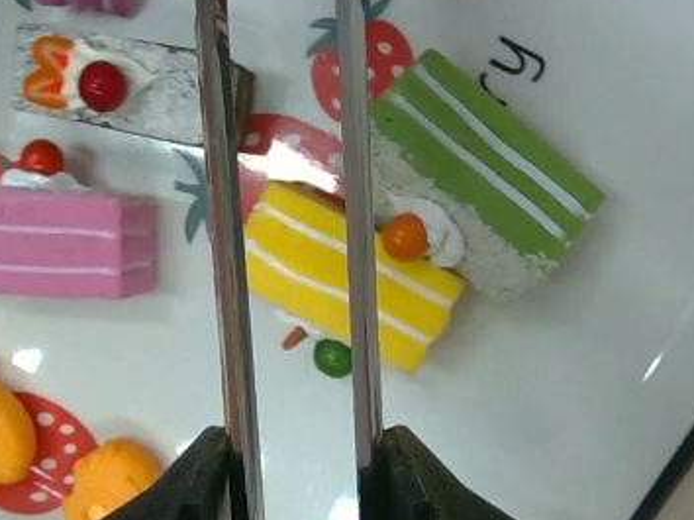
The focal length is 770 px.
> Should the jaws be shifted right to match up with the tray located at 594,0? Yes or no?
yes
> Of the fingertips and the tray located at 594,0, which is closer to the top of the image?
the tray located at 594,0
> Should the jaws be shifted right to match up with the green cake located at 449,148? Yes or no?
yes
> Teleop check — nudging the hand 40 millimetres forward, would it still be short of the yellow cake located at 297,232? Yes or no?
yes
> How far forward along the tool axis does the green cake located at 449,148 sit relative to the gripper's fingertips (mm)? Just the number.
89
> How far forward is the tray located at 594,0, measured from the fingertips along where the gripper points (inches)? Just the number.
5.3
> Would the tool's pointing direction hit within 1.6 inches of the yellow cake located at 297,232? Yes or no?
yes
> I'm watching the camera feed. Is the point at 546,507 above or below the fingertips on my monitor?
below
